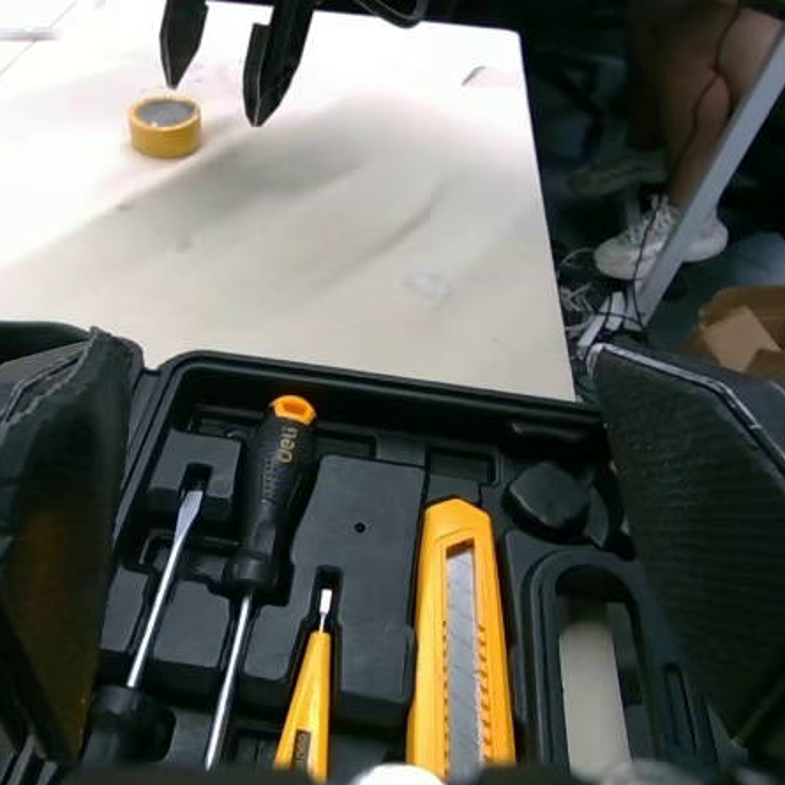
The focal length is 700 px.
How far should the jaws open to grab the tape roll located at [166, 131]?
4.2 centimetres.
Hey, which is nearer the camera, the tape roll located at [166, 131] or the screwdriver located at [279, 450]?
The screwdriver.
